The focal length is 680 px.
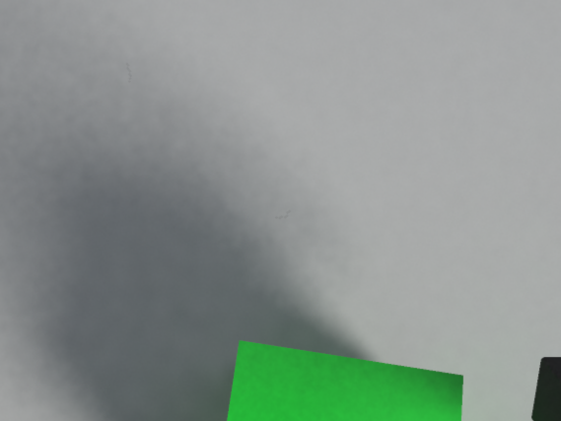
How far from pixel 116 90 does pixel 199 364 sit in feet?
0.19

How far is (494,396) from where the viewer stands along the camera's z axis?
126 mm

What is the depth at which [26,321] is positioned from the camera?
12.4cm

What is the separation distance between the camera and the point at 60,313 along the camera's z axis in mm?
125

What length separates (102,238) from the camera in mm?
130

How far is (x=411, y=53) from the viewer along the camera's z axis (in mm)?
148

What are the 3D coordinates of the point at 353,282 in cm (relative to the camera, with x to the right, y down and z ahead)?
(1.4, 1.4, 13.1)

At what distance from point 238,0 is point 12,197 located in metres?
0.06

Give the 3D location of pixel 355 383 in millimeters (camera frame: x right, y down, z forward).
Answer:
(10, 24, 94)

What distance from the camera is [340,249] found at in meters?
0.13

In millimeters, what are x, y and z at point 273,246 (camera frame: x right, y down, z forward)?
(-1, 7, 132)

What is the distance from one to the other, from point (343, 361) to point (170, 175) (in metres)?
0.06

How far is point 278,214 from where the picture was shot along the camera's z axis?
0.440 ft

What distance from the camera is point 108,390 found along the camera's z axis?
0.398 feet

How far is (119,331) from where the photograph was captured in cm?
12.5
